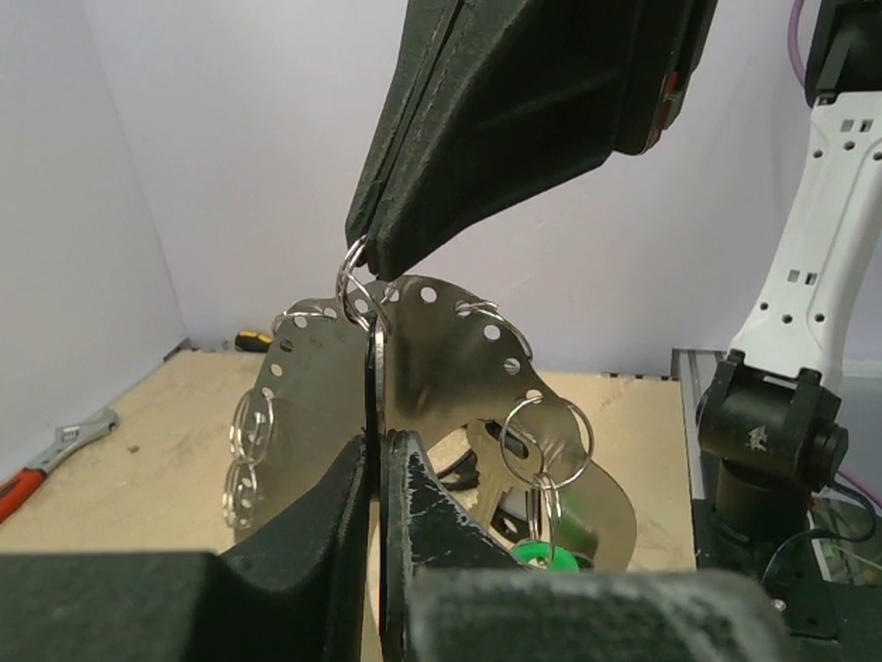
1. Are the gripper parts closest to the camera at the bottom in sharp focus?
No, the dark parts closest to the camera at the bottom look blurry.
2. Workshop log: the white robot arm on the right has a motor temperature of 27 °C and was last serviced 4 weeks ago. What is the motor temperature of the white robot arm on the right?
The white robot arm's motor temperature is 27 °C.
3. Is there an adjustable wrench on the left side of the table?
Yes, an adjustable wrench is lying on the left side.
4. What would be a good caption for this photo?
Robot grippers handle a curved metal plate fitted with wire rings above a wooden work surface.
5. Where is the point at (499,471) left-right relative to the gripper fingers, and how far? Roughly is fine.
3 cm right
